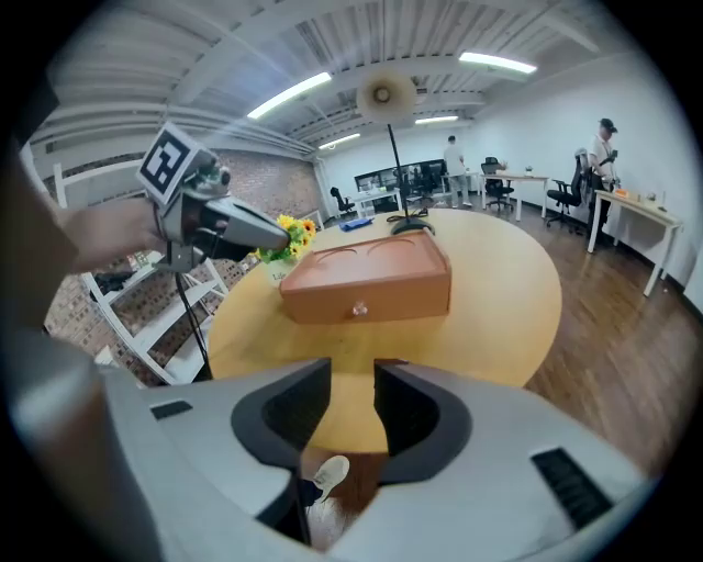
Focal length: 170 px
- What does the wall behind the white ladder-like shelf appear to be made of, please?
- Brick
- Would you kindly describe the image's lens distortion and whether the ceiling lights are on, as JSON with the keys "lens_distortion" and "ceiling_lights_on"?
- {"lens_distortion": "strong fisheye", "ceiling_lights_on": true}
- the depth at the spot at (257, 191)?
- about 100.3 inches
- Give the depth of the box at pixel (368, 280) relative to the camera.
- about 7.9 inches
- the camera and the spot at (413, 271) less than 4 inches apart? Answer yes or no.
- no
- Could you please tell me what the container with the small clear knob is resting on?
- The container with the small clear knob is resting on a round-ended table.
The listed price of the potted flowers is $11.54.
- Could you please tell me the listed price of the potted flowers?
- $11.54
